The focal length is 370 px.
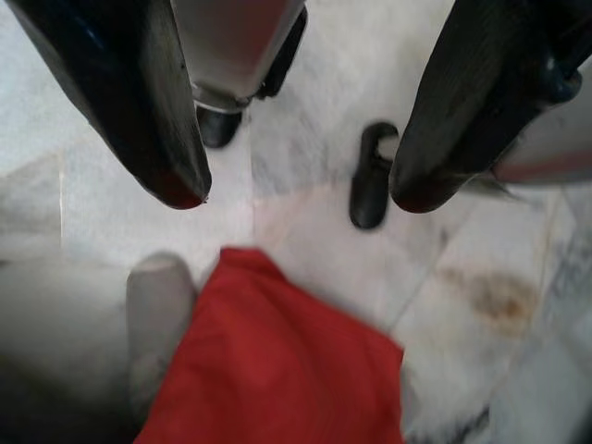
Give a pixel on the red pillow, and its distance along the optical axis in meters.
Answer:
[277,371], 0.390 meters

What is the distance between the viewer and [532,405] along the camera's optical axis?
2.587 ft

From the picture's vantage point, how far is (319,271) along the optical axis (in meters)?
0.645

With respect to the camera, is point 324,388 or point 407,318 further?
point 407,318

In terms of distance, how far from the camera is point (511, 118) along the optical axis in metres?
0.061

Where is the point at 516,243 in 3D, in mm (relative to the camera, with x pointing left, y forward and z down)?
(-440, 740, 48)

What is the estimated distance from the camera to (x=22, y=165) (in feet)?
1.808

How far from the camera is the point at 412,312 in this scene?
2.261 feet

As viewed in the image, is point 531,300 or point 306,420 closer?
point 306,420

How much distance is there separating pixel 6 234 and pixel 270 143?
426 millimetres

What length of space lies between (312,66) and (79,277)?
512mm

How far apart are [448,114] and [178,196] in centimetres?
6.3

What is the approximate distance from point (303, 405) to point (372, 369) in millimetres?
219

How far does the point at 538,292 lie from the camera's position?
76.1 cm

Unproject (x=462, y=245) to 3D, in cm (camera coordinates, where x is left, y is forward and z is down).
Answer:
(-31.7, 70.9, 4.9)

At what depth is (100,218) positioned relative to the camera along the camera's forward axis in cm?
57.3

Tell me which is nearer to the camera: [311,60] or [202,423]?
[202,423]

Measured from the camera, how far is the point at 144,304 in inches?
21.13
